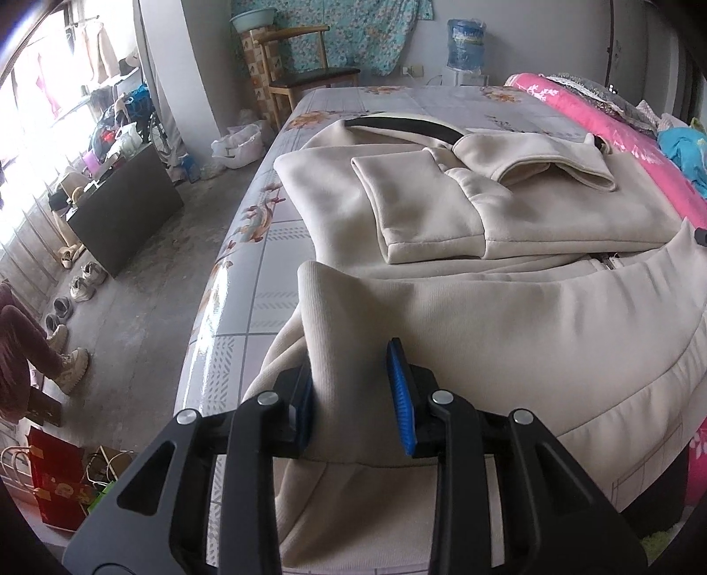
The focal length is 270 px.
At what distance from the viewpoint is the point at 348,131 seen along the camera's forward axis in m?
0.24

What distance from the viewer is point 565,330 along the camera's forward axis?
0.12 meters

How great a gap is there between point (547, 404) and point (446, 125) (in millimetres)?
240

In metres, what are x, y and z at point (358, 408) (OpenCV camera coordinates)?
(0.001, 0.047, 0.094)

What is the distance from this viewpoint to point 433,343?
123 mm

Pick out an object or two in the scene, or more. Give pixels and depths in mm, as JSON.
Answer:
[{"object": "wooden chair", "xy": [305, 80], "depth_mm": 1032}, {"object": "dark cabinet", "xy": [128, 217], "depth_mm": 916}, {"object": "grey floral sheet", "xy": [248, 310], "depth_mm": 160}, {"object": "large beige zip jacket", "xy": [464, 230], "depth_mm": 157}]

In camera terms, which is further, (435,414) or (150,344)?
(150,344)

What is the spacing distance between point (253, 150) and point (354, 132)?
1349mm

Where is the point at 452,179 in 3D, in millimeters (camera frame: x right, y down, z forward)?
(73, -77, 185)

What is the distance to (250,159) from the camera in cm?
133.8

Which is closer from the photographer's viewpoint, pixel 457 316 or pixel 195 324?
pixel 457 316

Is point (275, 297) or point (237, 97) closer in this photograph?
point (275, 297)

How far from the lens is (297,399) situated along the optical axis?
0.08m

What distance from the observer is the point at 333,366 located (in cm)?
9.5

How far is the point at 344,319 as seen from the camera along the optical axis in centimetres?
11.2

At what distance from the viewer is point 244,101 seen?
143.9 cm

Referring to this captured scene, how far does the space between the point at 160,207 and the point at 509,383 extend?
1.47m

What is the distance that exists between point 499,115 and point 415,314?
0.45 m
